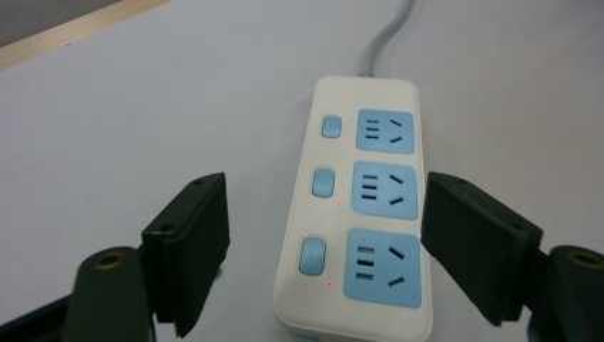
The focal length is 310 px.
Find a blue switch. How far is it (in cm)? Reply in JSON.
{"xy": [314, 245], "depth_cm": 15.3}
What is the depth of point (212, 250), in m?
0.084
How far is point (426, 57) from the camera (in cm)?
27.8
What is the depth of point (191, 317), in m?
0.073
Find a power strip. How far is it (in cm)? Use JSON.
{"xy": [353, 295], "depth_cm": 13.8}
